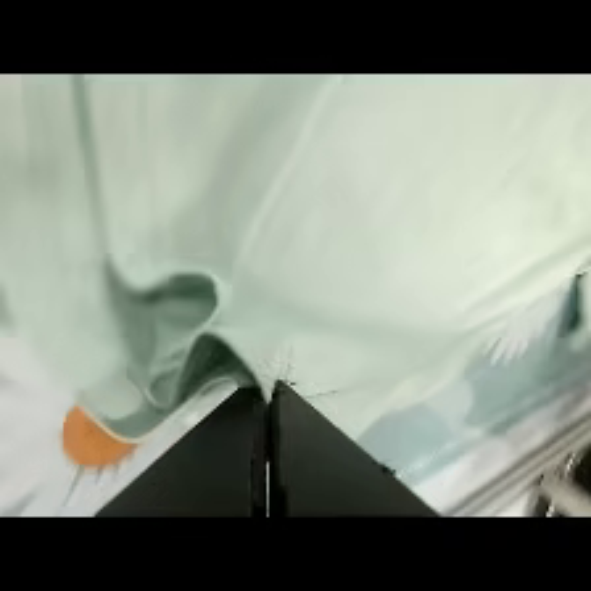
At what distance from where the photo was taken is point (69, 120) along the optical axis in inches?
6.69

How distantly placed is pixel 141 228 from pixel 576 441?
57.1cm

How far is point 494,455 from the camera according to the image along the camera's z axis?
1.667ft

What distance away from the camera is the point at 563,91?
1.086ft

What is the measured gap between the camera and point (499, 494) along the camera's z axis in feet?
1.814

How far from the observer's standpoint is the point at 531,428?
0.539 m

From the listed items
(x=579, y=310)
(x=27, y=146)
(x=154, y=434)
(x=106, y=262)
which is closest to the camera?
(x=27, y=146)

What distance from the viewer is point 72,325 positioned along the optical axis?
200 millimetres

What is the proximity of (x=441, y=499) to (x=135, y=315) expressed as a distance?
34.3cm

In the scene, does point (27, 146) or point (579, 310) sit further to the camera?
point (579, 310)

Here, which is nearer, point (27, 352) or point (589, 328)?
point (27, 352)

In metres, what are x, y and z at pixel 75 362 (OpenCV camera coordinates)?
(-0.065, 0.019, 0.207)

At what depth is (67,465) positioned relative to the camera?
0.225m

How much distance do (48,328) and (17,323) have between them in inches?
0.41

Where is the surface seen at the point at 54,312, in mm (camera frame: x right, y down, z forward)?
(-68, 2, 194)

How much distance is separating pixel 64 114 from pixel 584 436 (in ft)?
2.040

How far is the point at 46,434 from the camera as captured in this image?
213mm

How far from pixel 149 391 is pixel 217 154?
0.088 m

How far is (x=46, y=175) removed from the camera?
17.3 centimetres

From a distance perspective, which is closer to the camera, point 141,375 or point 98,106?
point 98,106

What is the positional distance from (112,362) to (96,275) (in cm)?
3.5

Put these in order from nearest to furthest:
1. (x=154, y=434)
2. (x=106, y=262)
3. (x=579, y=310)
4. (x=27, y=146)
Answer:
(x=27, y=146)
(x=106, y=262)
(x=154, y=434)
(x=579, y=310)

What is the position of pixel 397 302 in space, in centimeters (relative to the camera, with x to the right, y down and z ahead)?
(6.1, -0.2, 32.0)
